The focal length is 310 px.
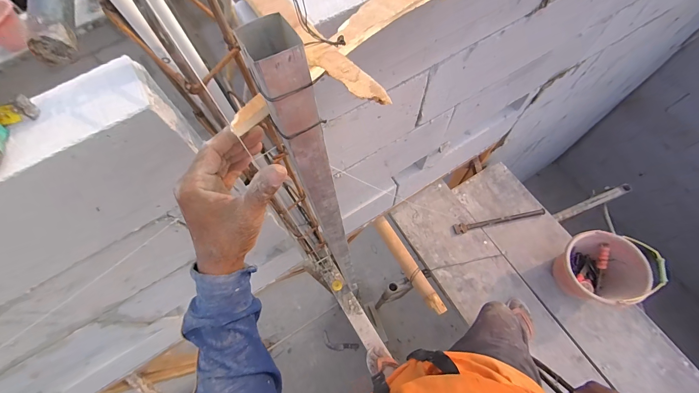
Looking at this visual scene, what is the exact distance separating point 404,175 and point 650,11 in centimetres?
105.9

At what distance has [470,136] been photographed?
1.175m

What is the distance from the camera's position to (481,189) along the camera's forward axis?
61.04 inches

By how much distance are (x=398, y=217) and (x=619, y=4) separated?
104.1 cm

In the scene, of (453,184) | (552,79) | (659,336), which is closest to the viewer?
(552,79)

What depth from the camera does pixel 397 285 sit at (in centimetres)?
144.3

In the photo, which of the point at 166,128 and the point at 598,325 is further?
the point at 598,325

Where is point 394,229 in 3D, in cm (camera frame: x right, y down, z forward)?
(21.5, 15.5, 149.2)

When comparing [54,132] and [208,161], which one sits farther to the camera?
[54,132]

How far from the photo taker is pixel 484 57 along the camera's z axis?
70.4cm

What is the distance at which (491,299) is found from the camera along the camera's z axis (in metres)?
1.337

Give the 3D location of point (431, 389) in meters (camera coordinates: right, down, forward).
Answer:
(0.105, 0.246, 0.400)

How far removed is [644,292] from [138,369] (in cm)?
199.0

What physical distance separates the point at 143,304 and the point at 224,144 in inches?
25.80

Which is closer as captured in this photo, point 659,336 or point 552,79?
point 552,79

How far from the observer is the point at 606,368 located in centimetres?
124.3

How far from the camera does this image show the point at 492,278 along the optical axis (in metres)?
1.374

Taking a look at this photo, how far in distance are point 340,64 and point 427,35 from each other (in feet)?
1.351

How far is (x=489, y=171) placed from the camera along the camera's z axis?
5.208 feet

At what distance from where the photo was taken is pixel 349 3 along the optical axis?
0.409m

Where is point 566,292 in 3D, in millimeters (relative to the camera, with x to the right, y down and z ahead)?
(930, 411, 1347)

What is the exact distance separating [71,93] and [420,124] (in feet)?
2.232

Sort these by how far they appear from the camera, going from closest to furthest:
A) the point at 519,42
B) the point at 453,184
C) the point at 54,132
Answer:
1. the point at 54,132
2. the point at 519,42
3. the point at 453,184
